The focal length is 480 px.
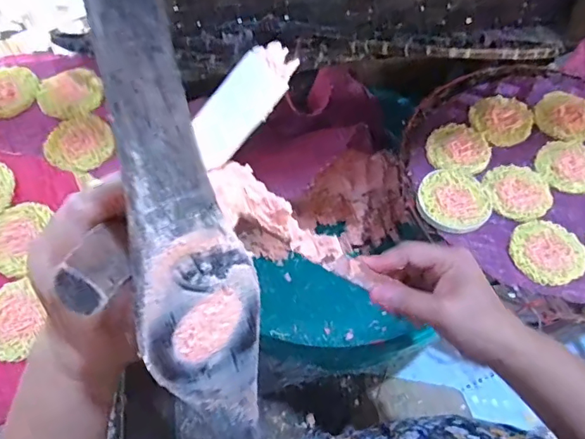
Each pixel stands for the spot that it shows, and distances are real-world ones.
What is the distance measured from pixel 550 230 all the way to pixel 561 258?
0.122 ft

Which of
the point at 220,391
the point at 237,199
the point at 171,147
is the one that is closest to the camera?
the point at 171,147

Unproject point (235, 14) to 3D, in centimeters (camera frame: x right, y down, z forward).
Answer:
(-9.8, -34.2, 83.1)

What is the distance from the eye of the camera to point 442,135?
0.639m

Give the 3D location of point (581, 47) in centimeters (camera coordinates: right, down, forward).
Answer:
(39.9, -23.4, 69.8)

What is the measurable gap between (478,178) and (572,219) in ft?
0.385

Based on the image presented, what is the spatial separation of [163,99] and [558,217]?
0.562 m

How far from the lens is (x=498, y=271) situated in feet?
1.766

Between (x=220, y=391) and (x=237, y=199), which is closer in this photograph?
(x=220, y=391)

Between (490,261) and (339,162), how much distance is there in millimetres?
270

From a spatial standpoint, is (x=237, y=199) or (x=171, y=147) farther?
(x=237, y=199)

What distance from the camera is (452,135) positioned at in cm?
64.0

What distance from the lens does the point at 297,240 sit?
324 millimetres

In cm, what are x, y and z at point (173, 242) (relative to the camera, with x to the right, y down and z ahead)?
(-4.5, 1.0, 17.9)

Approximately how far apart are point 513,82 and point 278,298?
1.510ft

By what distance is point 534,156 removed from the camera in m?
0.629

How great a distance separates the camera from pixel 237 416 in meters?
0.268

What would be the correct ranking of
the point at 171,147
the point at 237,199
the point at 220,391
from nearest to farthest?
1. the point at 171,147
2. the point at 220,391
3. the point at 237,199

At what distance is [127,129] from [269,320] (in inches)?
22.46

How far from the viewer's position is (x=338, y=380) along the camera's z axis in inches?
25.41

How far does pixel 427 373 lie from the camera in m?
0.657

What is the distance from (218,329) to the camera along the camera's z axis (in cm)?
22.2
